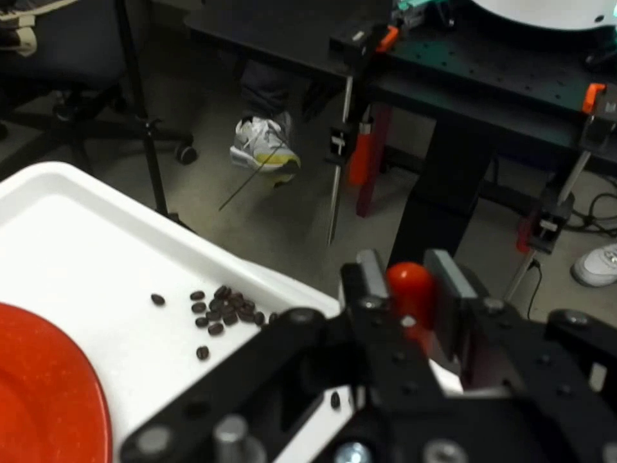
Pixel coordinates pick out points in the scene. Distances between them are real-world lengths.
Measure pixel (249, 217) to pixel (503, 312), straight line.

1391 millimeters

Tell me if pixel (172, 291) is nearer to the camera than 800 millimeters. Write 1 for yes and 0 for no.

1

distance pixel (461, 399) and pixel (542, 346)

23 millimeters

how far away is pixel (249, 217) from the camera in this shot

1494 millimeters

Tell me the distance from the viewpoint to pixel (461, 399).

98 millimeters

